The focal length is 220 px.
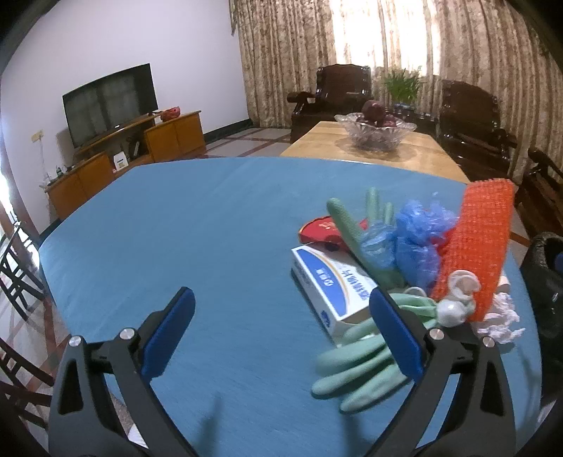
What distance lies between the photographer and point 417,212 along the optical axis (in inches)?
7.00

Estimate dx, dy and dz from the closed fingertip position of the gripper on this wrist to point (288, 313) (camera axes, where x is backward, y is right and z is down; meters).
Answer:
(-0.084, 0.006, 0.052)

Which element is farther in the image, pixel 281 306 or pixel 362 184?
pixel 362 184

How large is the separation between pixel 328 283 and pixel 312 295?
2.4cm

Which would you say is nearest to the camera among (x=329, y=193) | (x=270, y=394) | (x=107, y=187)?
(x=270, y=394)

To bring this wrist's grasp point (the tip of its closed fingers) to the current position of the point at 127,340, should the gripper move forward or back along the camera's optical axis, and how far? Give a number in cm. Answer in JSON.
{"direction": "back", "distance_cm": 7.3}

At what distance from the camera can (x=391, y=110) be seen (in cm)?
173.8

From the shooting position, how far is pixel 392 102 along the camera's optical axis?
1754 millimetres

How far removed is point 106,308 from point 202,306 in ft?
0.54

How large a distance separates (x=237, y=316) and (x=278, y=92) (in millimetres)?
3559

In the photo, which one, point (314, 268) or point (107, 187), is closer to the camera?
point (314, 268)

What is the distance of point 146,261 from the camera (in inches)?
11.65

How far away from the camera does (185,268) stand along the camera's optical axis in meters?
0.28

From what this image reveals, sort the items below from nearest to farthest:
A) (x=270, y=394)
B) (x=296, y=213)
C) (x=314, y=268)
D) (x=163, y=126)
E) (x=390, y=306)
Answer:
1. (x=390, y=306)
2. (x=270, y=394)
3. (x=314, y=268)
4. (x=296, y=213)
5. (x=163, y=126)

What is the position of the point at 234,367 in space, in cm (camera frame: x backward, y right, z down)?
(-16.9, -4.5, 12.8)

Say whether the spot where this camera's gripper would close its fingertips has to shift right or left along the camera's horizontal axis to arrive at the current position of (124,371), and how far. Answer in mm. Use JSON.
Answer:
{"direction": "left", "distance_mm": 50}

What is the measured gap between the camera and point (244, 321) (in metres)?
0.21

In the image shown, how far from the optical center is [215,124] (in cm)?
304.6

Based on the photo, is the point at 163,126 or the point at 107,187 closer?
the point at 107,187

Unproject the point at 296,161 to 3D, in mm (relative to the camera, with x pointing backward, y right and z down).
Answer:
(-542, 36, -179)

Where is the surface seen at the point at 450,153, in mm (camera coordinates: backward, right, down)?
(-1442, 1532, -709)

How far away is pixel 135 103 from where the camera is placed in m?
1.71

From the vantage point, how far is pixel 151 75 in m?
1.68

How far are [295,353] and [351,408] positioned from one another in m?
0.08

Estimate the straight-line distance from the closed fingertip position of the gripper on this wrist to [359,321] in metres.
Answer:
0.10

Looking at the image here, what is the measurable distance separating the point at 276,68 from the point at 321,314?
3617 millimetres

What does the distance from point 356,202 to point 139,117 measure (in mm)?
2629
